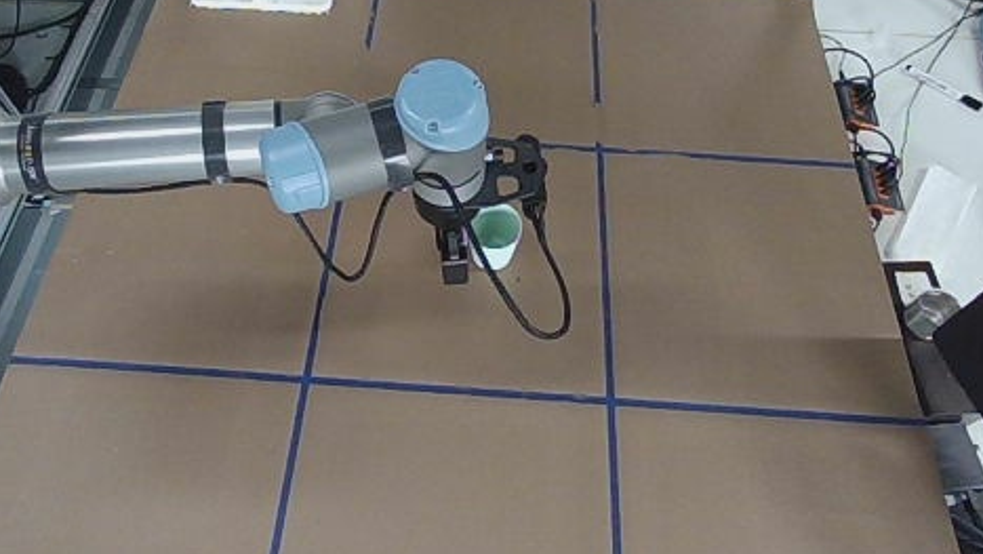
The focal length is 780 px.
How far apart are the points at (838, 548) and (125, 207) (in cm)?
105.6
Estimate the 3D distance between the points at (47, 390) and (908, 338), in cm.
115.9
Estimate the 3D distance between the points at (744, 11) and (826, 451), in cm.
78.3
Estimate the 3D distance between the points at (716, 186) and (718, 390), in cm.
32.4
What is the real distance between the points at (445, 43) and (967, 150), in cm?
93.8
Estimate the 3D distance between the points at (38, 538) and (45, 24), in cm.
189.1
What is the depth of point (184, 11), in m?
1.41
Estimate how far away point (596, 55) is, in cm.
135.3
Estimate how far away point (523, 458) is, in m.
0.97
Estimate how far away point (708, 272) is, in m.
1.11
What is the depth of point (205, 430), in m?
0.99
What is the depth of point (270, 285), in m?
1.10
